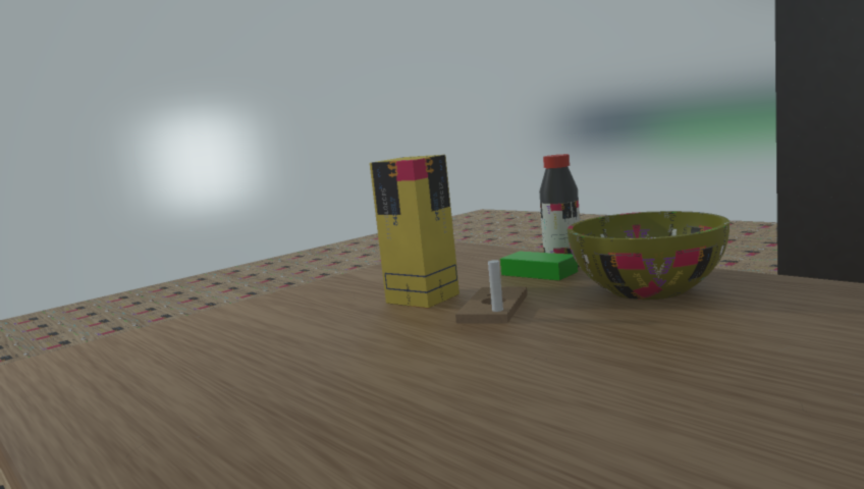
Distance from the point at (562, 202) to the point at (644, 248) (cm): 19.1 centimeters
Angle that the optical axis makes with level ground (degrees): 10°
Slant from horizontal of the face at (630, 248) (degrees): 86°
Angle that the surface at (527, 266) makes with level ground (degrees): 89°
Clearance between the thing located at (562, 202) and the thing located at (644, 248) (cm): 5.4 centimeters
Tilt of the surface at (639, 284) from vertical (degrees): 41°
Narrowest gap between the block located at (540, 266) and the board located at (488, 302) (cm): 6.0 centimeters
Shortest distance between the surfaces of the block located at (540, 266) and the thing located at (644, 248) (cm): 3.6 centimeters
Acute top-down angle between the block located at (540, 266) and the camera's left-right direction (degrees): 42°
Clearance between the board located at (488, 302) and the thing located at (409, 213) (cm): 2.6 centimeters
